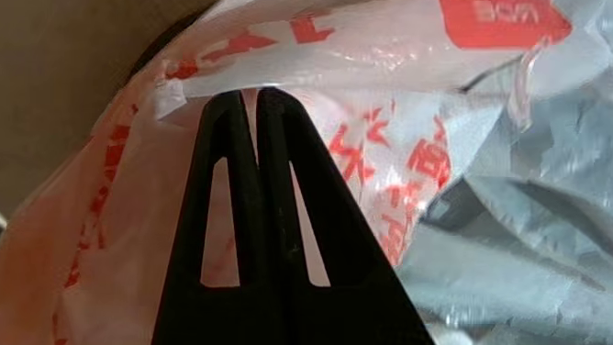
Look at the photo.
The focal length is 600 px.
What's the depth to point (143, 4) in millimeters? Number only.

405

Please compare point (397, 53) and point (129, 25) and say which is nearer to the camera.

point (397, 53)

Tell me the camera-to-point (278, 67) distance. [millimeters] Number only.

142

